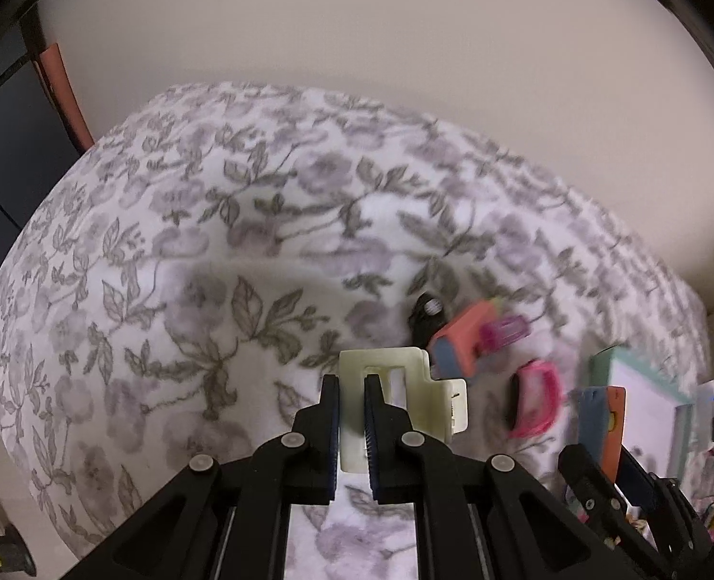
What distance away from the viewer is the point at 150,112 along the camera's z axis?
1.295ft

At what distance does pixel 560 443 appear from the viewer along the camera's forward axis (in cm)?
18.1

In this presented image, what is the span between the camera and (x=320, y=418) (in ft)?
0.281

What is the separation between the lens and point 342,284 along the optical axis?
0.768 ft

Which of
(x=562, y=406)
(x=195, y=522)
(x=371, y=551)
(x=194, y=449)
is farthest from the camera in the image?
(x=562, y=406)

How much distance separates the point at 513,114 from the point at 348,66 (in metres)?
0.254

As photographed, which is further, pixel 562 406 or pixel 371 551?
pixel 562 406

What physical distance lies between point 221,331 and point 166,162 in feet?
0.902

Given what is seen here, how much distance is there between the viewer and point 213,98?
39.7 centimetres

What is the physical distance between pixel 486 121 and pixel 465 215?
19.9 centimetres

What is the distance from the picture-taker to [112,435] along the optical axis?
0.158 m

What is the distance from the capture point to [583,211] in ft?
1.023

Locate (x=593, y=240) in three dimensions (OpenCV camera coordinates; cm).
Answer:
(30.7, -6.9, 28.7)

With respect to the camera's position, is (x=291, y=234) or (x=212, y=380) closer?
(x=212, y=380)

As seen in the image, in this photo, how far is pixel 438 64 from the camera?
1.015 feet

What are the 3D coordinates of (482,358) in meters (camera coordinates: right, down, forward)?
(0.100, 0.053, 0.214)

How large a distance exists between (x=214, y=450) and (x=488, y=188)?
37.1cm

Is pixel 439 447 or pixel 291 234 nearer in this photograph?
pixel 439 447

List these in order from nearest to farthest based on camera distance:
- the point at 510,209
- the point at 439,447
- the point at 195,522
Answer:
the point at 195,522
the point at 439,447
the point at 510,209

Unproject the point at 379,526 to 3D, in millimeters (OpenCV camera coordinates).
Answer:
(17, 161, 153)

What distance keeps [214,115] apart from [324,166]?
0.242 metres

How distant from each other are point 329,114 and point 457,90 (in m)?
0.186

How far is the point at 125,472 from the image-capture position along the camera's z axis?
146 millimetres
